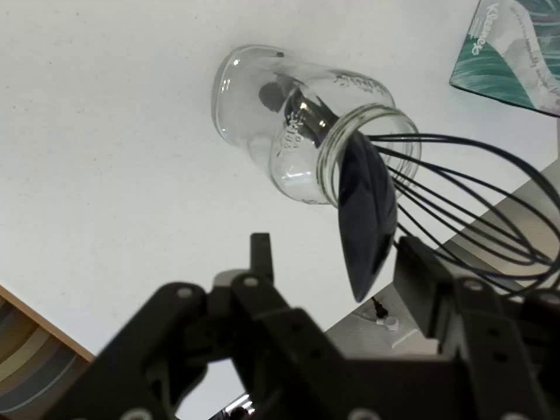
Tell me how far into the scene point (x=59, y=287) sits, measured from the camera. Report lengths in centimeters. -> 37.7
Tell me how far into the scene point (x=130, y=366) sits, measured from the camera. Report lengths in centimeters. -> 8.7
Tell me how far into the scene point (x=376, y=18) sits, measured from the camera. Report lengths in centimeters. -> 39.8
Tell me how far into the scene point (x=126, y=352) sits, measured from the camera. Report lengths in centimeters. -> 9.2
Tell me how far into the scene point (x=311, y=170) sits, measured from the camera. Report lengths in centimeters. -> 24.5
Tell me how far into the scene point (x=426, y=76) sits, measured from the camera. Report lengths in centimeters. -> 45.2
